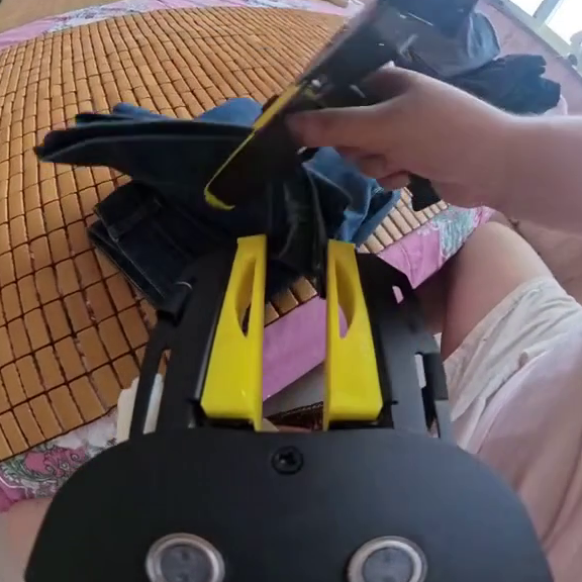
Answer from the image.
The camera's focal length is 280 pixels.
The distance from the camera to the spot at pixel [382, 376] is 7.2 cm.
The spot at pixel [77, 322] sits 24.4 cm from the camera.
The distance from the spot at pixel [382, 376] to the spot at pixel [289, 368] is 25.5 cm.
